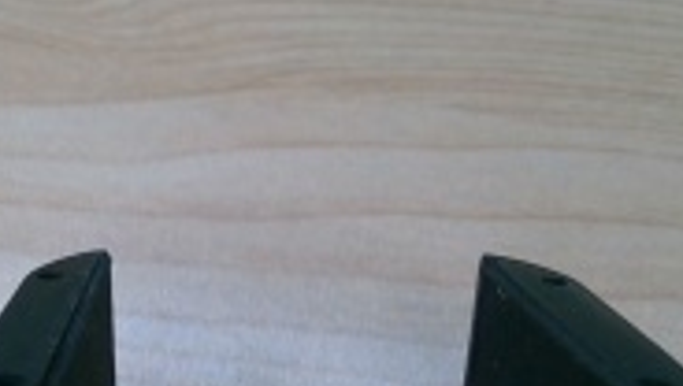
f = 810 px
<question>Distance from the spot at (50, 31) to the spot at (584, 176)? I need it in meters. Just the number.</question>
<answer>0.114</answer>
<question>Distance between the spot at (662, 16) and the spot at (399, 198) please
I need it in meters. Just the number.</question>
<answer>0.071</answer>
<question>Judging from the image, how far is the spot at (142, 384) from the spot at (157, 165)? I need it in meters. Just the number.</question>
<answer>0.045</answer>
